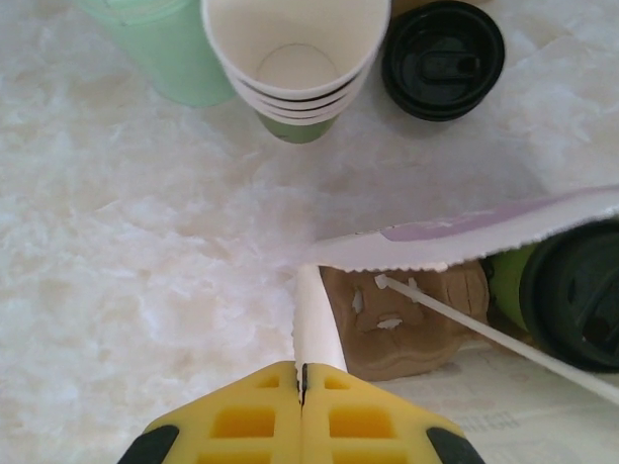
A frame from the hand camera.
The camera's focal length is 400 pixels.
How far is the takeout coffee seen at <575, 296> from the spot at pixel <313, 440>? In inches, please. Reply in plain English.
=> Measured point to point, the takeout coffee seen at <575, 296> and the spot at pixel <313, 440> are 8.4 inches apart.
Report the depth value at the spot at pixel <15, 261>. In inches, please. Reply in plain English.
=> The distance from the camera to the spot at pixel <15, 261> is 13.3 inches.
How far is the takeout coffee seen at <575, 296> from me, looking through this camera? In inches, please. Reply in plain English.
=> The takeout coffee seen at <575, 296> is at a depth of 8.5 inches.
